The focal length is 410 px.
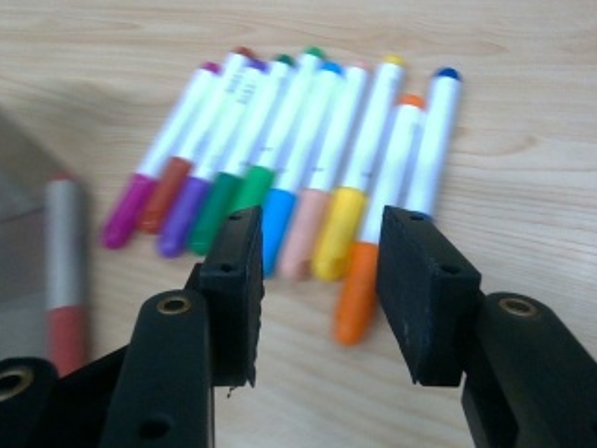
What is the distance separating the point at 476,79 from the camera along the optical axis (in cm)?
23.0

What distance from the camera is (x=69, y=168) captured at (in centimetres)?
27.1

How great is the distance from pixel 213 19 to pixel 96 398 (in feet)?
0.972

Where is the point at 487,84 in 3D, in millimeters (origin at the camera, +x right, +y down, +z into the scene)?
(104, -77, 227)

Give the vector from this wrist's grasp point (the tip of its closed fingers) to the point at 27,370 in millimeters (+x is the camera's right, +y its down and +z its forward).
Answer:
(-43, 15, -57)

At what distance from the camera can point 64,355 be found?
0.201 metres

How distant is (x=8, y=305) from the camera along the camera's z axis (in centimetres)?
24.0

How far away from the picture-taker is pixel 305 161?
0.713 feet

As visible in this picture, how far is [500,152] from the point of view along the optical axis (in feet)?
0.691

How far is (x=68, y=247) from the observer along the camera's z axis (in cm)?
22.6

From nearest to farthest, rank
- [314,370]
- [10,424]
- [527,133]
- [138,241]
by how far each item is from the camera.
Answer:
[10,424] < [314,370] < [527,133] < [138,241]

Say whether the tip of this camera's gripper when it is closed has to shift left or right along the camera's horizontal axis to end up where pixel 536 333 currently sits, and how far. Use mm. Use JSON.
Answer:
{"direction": "right", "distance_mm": 34}

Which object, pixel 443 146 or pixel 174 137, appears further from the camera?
pixel 174 137

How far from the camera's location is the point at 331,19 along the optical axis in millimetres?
270

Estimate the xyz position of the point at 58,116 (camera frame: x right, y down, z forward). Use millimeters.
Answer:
(-179, -80, 294)

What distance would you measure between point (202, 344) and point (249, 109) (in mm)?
198

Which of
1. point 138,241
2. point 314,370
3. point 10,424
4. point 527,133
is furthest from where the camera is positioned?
point 138,241

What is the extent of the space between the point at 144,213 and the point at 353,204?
11.7 cm

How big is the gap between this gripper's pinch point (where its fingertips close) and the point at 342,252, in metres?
0.083

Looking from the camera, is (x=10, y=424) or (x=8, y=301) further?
(x=8, y=301)

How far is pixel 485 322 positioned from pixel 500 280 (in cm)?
13.3

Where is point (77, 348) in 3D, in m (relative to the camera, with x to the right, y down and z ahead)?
(-0.115, 0.065, 0.206)

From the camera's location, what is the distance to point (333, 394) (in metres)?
0.184

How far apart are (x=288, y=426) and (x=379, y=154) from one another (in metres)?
0.140

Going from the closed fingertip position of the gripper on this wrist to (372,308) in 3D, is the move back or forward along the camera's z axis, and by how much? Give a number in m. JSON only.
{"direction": "forward", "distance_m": 0.075}

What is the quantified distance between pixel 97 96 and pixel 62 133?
38 mm

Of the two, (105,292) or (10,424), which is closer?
(10,424)
